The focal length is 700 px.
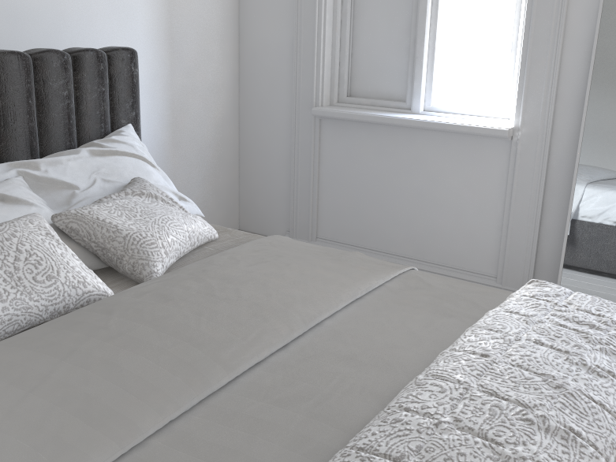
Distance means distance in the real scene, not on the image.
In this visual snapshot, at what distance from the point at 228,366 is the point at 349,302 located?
19.9 inches

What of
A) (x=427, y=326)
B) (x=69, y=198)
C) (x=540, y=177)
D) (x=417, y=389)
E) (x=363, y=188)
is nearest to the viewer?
(x=417, y=389)

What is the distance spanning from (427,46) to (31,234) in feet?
7.66

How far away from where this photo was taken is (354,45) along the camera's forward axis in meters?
3.82

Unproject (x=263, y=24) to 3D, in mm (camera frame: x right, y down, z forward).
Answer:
(-251, -1169, 3940)

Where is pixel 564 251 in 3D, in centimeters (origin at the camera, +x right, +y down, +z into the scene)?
(116, 9, 319)

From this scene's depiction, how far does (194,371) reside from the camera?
1445 mm

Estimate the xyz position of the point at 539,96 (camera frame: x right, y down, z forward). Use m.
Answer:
(1.05, -0.61, 3.18)

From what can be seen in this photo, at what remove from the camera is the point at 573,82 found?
3108 mm

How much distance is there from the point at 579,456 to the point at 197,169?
304 cm

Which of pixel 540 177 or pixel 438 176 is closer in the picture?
pixel 540 177

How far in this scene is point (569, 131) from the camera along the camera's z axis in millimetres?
3167

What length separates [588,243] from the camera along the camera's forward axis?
3.14 metres

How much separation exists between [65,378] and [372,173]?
2.60 meters

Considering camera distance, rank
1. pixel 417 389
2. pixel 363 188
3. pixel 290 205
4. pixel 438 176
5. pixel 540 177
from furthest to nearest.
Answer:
pixel 290 205
pixel 363 188
pixel 438 176
pixel 540 177
pixel 417 389

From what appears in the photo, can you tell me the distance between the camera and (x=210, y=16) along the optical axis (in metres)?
3.82

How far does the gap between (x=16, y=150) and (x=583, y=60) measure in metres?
2.36

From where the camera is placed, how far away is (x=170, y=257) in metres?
2.13

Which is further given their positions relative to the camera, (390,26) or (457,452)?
(390,26)

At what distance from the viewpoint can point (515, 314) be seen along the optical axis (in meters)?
1.74

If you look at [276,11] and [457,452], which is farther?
[276,11]

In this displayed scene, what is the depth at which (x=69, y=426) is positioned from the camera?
49.4 inches

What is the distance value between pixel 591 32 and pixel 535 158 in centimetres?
59
